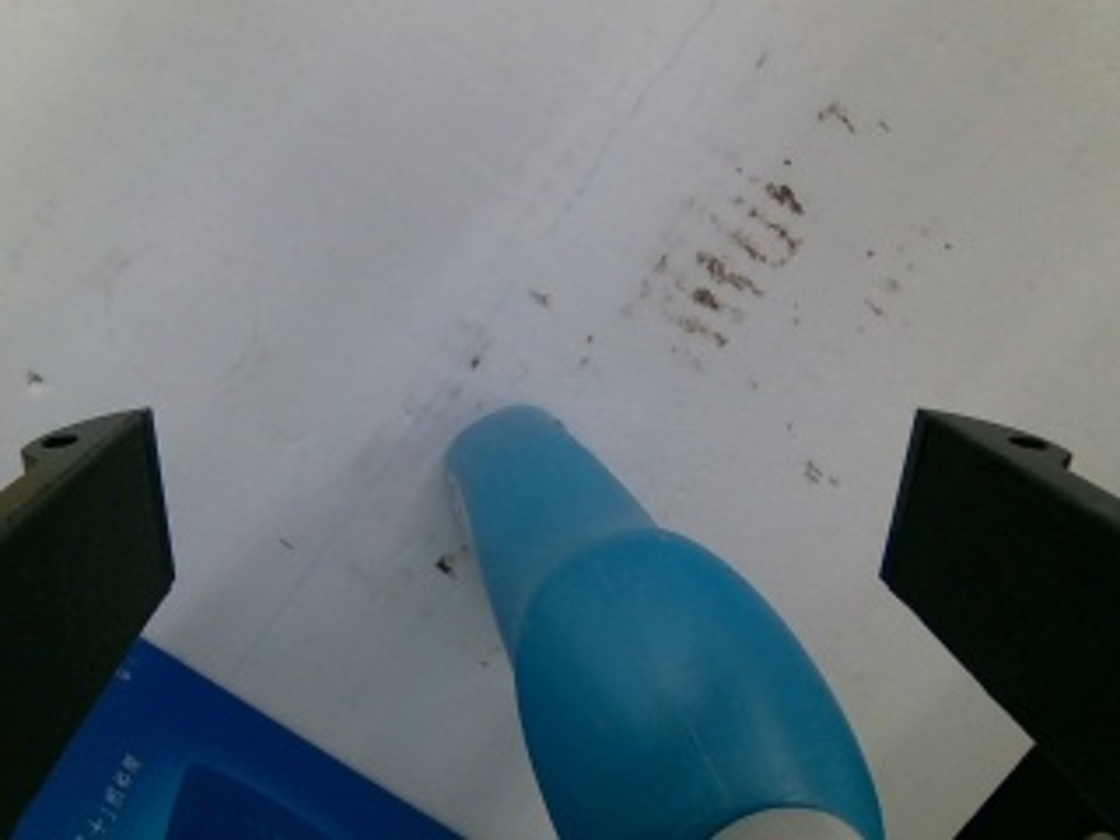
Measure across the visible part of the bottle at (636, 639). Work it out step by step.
Actual span ≈ 4.4 cm
Edges: (516, 676), (764, 602)
Apparent span = √((764 - 516)² + (676 - 602)²) = 259 px
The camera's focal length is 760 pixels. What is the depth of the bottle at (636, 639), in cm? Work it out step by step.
Distance from the camera = focal length · actual span / apparent span = 760 · 4.4 / 259 = 12.9 cm
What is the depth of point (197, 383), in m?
0.261
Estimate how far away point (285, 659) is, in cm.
28.0
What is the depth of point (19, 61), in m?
0.241
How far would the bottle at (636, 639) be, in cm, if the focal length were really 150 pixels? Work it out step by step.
Distance from the camera = focal length · actual span / apparent span = 150 · 4.4 / 259 = 2.5 cm
